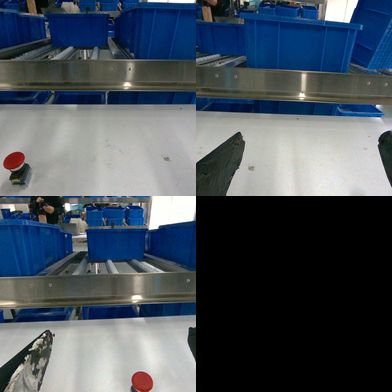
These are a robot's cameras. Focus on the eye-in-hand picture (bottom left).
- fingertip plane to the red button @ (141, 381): 9.8 centimetres
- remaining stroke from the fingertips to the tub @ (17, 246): 37.5 centimetres
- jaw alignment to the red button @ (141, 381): 5.1 centimetres right / 20.2 centimetres down
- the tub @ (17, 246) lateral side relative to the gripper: Left
